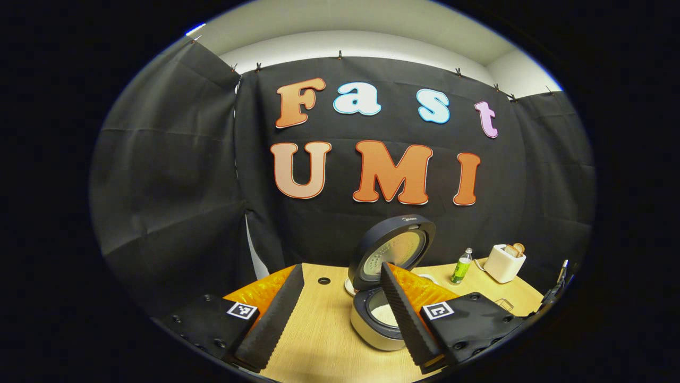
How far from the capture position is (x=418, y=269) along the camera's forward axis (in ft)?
2.484

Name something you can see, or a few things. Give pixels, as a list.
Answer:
- rice cooker (378,318)

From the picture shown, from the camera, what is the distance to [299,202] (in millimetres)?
881

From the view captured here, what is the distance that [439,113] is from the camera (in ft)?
2.278

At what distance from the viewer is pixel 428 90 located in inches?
26.70

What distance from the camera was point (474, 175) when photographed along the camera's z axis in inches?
28.34

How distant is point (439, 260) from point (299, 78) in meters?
1.457

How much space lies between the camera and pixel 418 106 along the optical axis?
0.709 metres

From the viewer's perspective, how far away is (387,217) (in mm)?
816

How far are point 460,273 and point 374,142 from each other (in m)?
0.815

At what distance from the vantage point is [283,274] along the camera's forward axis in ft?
0.406

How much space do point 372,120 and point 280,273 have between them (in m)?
0.827

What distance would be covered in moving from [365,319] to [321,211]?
62.9cm

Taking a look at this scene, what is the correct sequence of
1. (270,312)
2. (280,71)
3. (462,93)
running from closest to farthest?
(270,312) → (462,93) → (280,71)

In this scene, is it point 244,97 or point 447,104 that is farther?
point 244,97

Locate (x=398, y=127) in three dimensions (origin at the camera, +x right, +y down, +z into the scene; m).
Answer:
(0.286, -0.375, 0.742)

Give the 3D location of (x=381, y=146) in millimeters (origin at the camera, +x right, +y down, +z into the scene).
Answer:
(195, -261, 760)

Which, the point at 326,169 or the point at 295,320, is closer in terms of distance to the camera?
the point at 295,320
